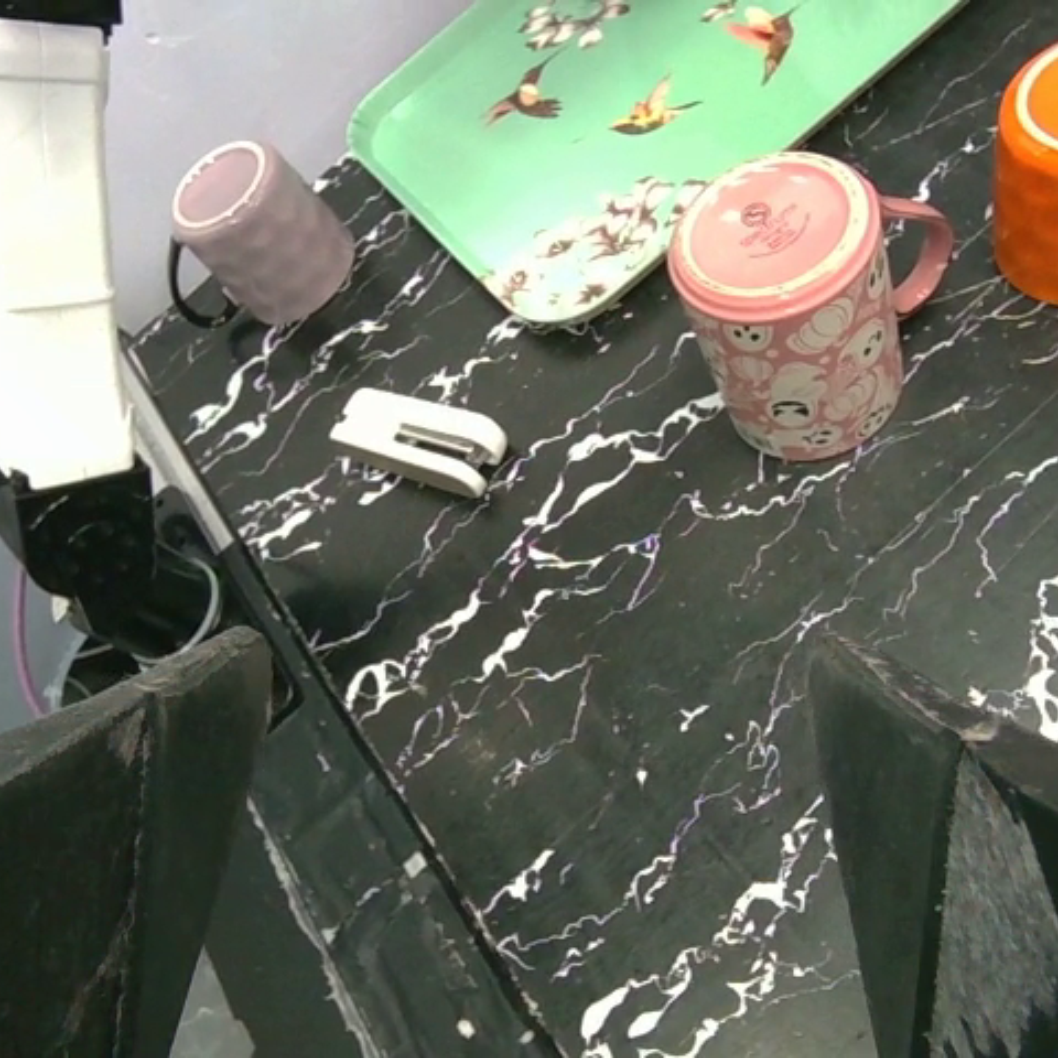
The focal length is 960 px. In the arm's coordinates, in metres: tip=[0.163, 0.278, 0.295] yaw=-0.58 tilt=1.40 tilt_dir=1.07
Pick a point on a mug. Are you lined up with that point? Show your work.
Mug: at (792, 296)
Going straight down, the gripper lands at: (825, 902)
Error right in the picture ~ 0.034 m (measured in the arm's xy plane; from this camera angle, the point appears left of the landing spot)
Error up in the picture ~ 0.200 m
Picture right, in the arm's axes = (cos(yaw), sin(yaw)) = (cos(-0.58), sin(-0.58)) = (0.836, -0.548)
Picture up, in the arm's axes = (-sin(yaw), cos(yaw)) = (0.548, 0.836)
Move = error right * picture right + error up * picture up = 0.034 * (0.836, -0.548) + 0.200 * (0.548, 0.836) = (0.138, 0.149) m
New position = tip + move = (0.163, 0.278) + (0.138, 0.149) = (0.301, 0.427) m
Length of the move = sqrt(0.138**2 + 0.149**2) = 0.203 m
Lined up (within 0.02 m)? 0.203 >= 0.02, so no
